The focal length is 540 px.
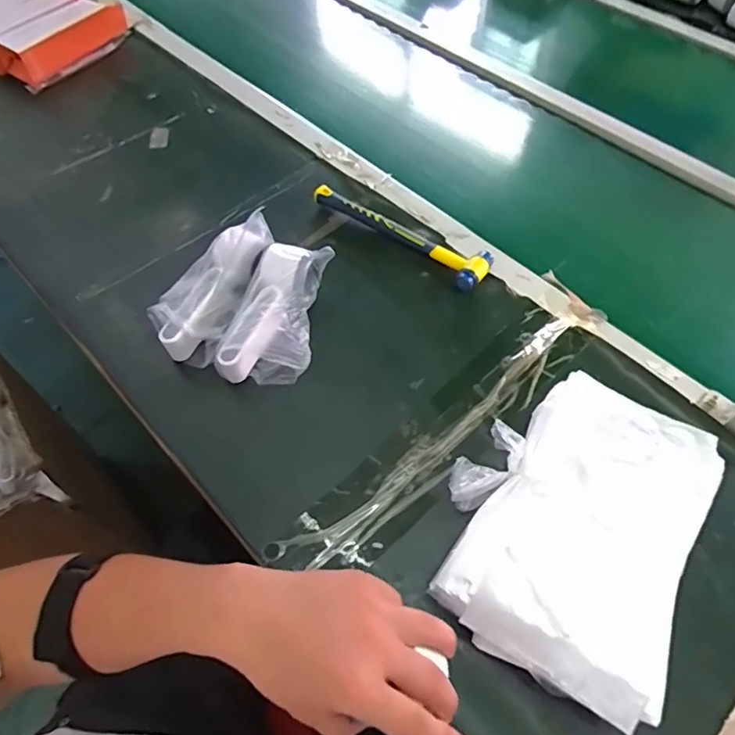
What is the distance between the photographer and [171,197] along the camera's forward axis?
76.5 centimetres

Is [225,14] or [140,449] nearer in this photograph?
[225,14]

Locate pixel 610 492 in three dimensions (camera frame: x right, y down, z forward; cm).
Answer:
(20.3, 10.5, 44.6)

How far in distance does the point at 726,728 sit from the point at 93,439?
1367 mm

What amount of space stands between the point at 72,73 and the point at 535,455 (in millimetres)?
936

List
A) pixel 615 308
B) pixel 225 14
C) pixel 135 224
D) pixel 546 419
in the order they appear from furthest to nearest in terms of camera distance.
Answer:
pixel 225 14
pixel 135 224
pixel 615 308
pixel 546 419

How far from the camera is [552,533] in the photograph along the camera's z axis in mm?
431

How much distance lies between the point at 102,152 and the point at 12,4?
1.509 feet

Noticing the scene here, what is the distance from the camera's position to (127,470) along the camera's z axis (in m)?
1.381

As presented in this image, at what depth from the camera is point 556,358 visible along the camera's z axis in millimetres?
563

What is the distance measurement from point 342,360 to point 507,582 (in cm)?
27.4

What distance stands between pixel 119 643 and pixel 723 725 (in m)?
0.438

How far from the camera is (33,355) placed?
1.378 meters

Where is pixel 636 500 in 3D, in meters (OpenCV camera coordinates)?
(0.224, 0.111, 0.445)

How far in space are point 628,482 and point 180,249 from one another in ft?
1.825

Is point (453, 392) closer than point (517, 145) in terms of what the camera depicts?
Yes

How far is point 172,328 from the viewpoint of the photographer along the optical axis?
1.789 feet

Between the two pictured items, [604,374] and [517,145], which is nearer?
[604,374]

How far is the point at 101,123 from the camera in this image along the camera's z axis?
2.751 ft

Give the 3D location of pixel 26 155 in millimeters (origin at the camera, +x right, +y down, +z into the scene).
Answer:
(-487, -303, 770)

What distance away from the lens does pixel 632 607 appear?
1.331ft

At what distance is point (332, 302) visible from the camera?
0.621m

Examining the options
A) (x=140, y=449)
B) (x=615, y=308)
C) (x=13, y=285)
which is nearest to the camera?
(x=615, y=308)
